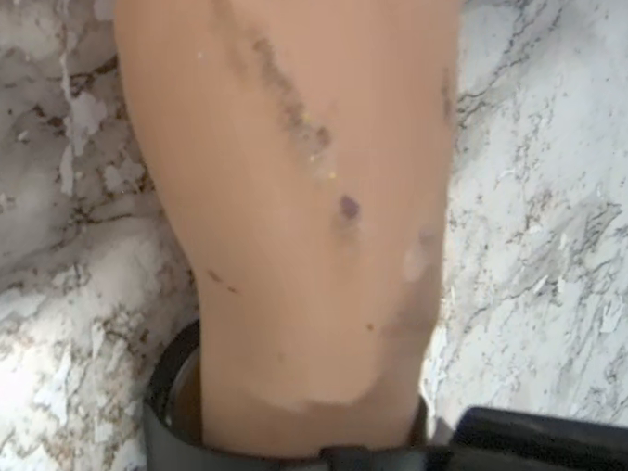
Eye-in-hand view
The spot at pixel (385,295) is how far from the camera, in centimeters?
13.2 centimeters
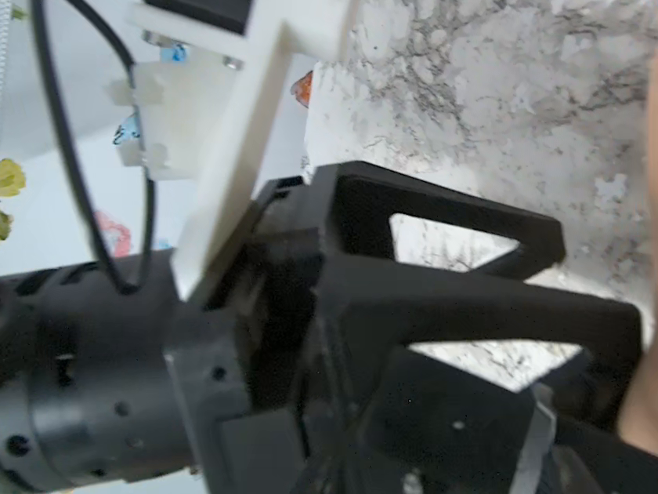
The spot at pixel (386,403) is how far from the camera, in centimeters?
11.1 centimeters
